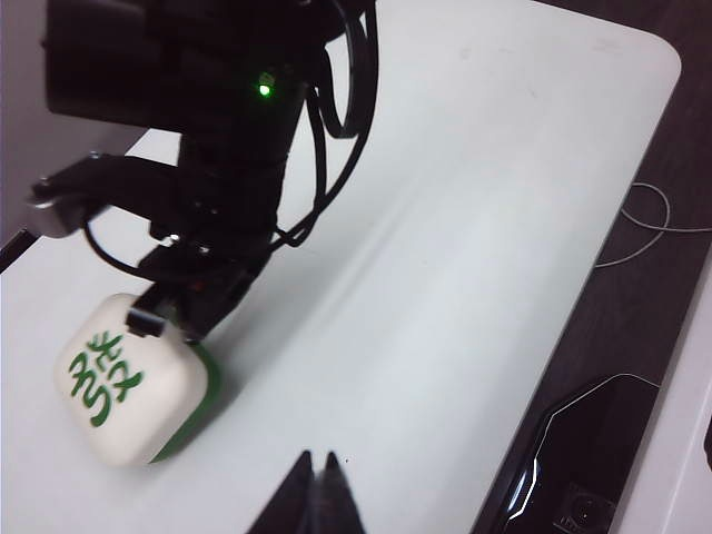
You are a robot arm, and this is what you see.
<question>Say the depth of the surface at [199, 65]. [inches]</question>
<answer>8</answer>
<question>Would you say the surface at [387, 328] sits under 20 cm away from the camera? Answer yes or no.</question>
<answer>No.</answer>
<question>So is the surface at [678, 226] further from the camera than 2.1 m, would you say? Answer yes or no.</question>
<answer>No.</answer>
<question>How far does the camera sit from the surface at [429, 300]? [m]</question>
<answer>0.40</answer>
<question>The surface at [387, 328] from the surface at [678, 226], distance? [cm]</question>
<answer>104</answer>
